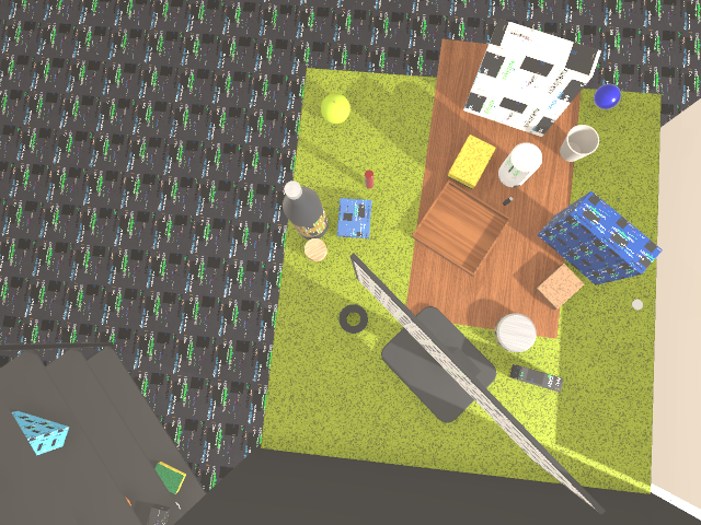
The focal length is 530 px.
Query: Compute the depth of the box near (599, 241) in camera coordinates. Answer in meters. A rough figure will do. Use a full sentence.
Result: The photo places the box near (599, 241) at a depth of 1.01 metres.
Query: How far back from the lens is the monitor near (441, 384) (meters)? A rough figure will do. Use a full sentence.
Result: The photo places the monitor near (441, 384) at a depth of 1.17 metres.
Query: what depth is the spot at pixel (523, 298) at
Answer in meters. A rough figure will do. Use a full sentence.
Result: By my estimate, the spot at pixel (523, 298) is 1.20 metres from the camera.
Query: how far away is the spot at pixel (523, 298) from the can near (515, 333)
Answer in meters. A rough figure will do. Use a full sentence.
Result: The 3D distance between the can near (515, 333) and the spot at pixel (523, 298) comes to 0.09 metres.
